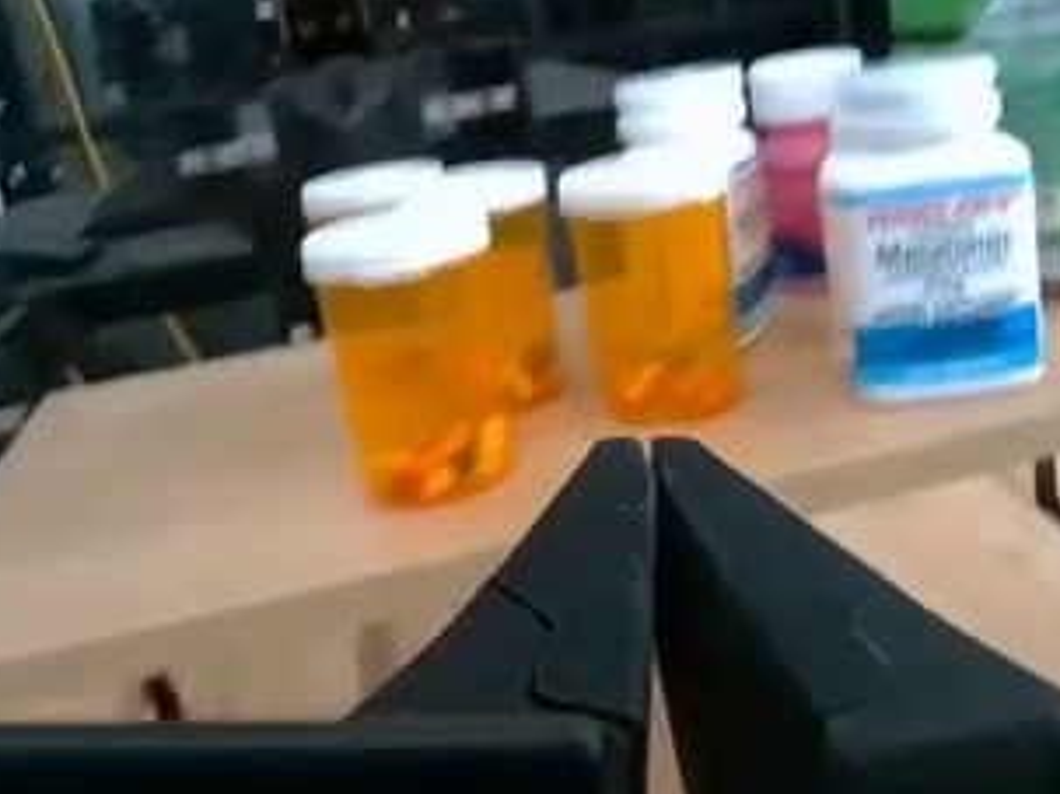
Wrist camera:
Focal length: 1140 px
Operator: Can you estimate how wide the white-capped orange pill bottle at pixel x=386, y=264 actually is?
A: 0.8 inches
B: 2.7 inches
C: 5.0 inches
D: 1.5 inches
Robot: D: 1.5 inches
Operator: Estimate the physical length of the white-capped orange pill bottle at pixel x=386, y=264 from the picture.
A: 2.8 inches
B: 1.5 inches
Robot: A: 2.8 inches
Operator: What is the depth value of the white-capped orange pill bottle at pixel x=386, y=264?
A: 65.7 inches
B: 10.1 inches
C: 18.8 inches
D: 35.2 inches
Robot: B: 10.1 inches
